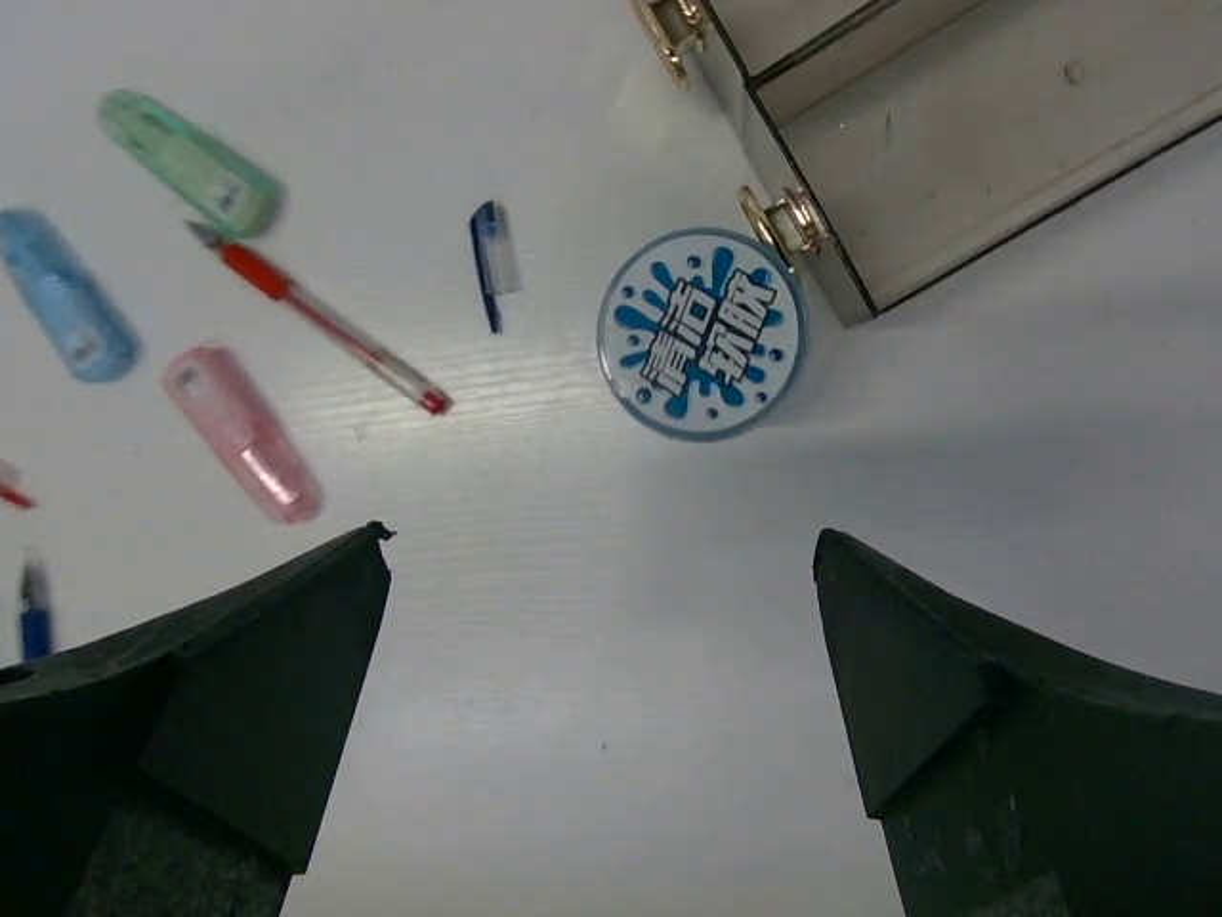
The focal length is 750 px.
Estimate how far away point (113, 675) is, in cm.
7.7
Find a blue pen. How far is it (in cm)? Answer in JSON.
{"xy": [35, 616], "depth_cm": 34.9}
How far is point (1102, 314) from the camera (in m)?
0.267
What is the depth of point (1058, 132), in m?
0.264
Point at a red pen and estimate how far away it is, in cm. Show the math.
Location: (243, 258)
Edge pixels: (190, 222), (448, 410)
Apparent size = sqrt((448 - 190)^2 + (410 - 222)^2) = 319 px
Actual size: about 13.7 cm
Depth = focal length * actual size / apparent size = 750 * 13.7 / 319 = 32.2 cm
